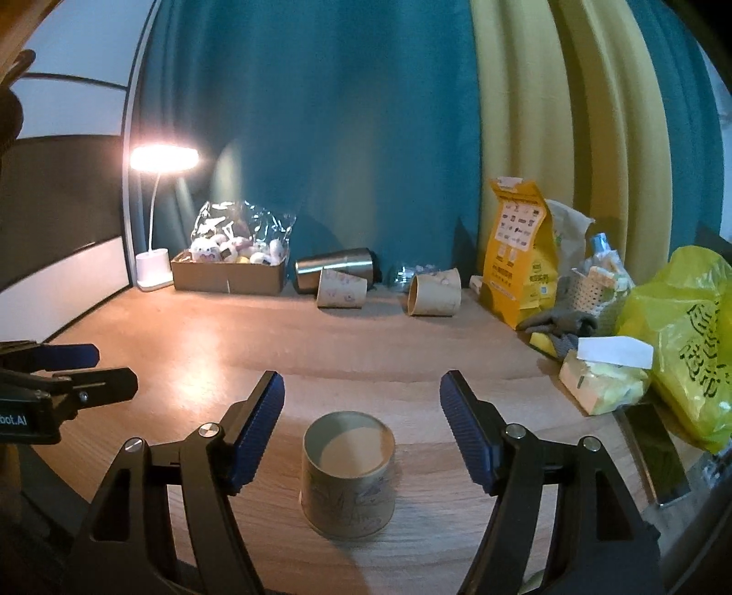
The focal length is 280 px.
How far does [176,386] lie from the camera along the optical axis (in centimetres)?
27.0

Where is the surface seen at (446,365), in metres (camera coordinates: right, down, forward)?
(0.112, 0.086, 0.360)

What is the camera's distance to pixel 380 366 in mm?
353

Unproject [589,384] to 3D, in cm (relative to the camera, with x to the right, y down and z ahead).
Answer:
(26.9, 10.0, 24.4)

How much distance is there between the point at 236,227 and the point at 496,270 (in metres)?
0.539

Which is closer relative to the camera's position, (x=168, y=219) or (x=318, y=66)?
(x=318, y=66)

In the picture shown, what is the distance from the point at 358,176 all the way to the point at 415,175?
0.123 metres

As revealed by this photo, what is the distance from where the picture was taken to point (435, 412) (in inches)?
10.93

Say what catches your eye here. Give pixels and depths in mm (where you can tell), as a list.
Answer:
- wooden table (229, 357): 343 mm
- cardboard box (229, 275): 522 mm
- orange bag (521, 256): 421 mm
- yellow plastic bag (686, 338)
- beige paper cup (347, 473): 128 mm
- lamp (153, 270): 528 mm

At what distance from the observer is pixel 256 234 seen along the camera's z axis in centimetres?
56.9

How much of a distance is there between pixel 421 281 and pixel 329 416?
13.60 inches

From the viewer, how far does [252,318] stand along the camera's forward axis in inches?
17.74

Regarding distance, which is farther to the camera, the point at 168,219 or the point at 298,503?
the point at 168,219

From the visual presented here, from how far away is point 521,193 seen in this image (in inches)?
15.50

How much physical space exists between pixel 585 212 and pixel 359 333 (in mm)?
654

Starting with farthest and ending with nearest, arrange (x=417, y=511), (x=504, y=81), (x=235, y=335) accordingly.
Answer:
(x=504, y=81) > (x=235, y=335) > (x=417, y=511)

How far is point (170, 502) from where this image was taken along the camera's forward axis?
0.464ft

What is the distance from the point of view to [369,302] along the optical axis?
548mm
